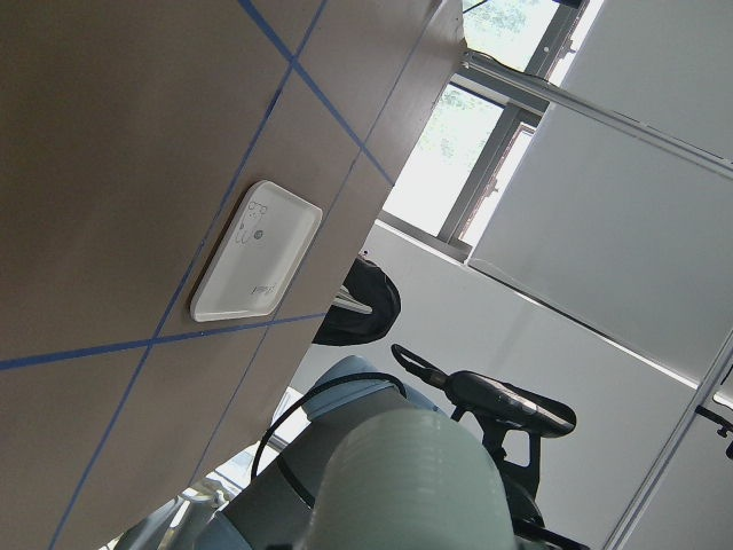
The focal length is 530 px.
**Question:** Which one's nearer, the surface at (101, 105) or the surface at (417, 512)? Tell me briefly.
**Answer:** It looks like the surface at (417, 512) is nearer.

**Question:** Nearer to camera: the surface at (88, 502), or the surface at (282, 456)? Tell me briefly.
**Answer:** The surface at (282, 456) is closer.

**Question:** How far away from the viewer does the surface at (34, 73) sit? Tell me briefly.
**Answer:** 0.364 m, roughly.

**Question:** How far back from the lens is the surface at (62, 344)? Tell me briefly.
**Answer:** I'd estimate 0.534 m.

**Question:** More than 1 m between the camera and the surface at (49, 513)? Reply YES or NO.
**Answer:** NO

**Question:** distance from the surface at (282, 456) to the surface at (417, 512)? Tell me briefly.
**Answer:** The distance is about 0.364 m.

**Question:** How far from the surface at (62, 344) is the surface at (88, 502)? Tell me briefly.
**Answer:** My estimate is 0.351 m.

